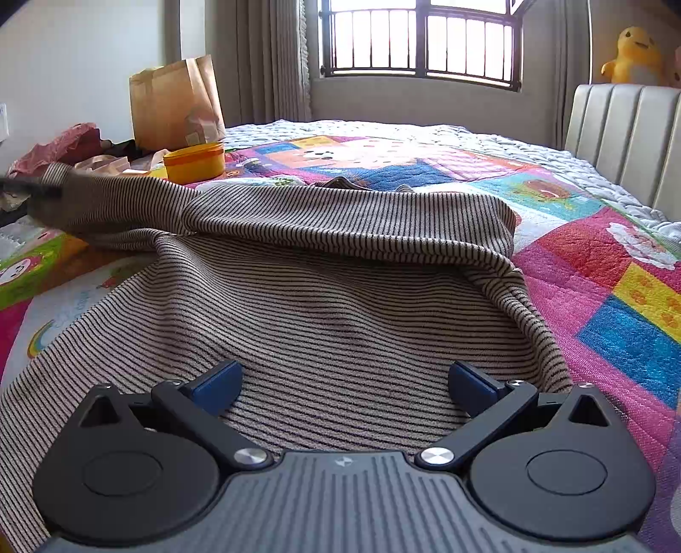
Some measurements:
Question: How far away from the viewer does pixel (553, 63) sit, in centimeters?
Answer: Depth: 125.7 centimeters.

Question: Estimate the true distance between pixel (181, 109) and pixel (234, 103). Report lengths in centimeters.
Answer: I get 136.5 centimeters.

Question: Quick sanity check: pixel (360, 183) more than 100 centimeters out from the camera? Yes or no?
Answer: No.

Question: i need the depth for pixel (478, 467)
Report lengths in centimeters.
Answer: About 5.1 centimeters from the camera.

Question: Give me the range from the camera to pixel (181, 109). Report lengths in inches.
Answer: Its depth is about 32.9 inches.

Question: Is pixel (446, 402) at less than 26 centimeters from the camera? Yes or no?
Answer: Yes.

